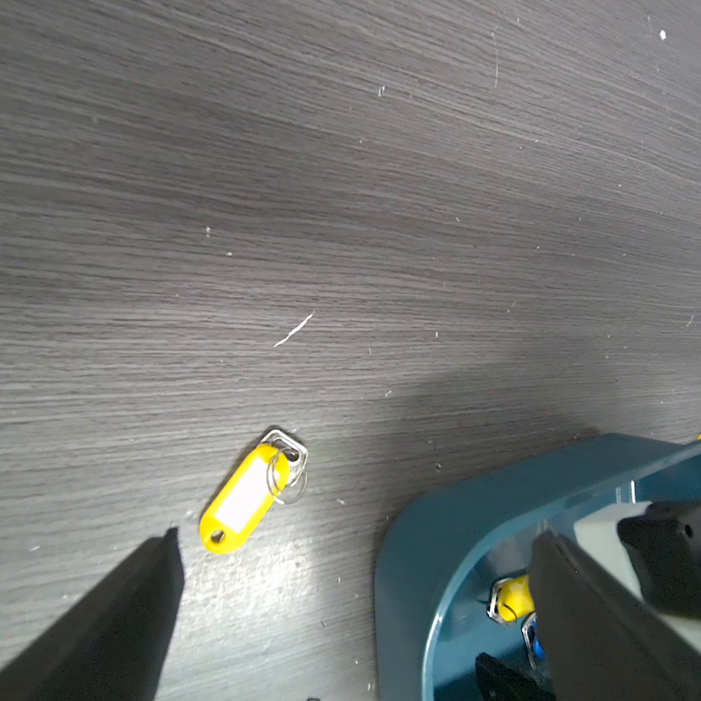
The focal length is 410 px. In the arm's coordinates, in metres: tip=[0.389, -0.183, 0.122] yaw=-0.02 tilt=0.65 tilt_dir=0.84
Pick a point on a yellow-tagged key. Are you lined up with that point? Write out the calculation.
Yellow-tagged key: pixel (237, 509)
Where the gripper would land, going straight down: (249, 452)
Offset right in the picture: about -0.006 m
Offset up in the picture: about -0.023 m
Picture right, in the arm's axes = (cos(yaw), sin(yaw)) = (cos(-0.02), sin(-0.02)) = (1.000, -0.020)
Picture up, in the arm's axes = (-sin(yaw), cos(yaw)) = (0.020, 1.000)
Move = offset right * picture right + offset up * picture up = -0.006 * (1.000, -0.020) + (-0.023) * (0.020, 1.000) = (-0.006, -0.023) m
New position = tip + move = (0.389, -0.183) + (-0.006, -0.023) = (0.383, -0.206) m
Distance to move = sqrt((-0.006)^2 + (-0.023)^2) = 0.024 m
Lined up (within 0.02 m)? 0.024 >= 0.02, so no
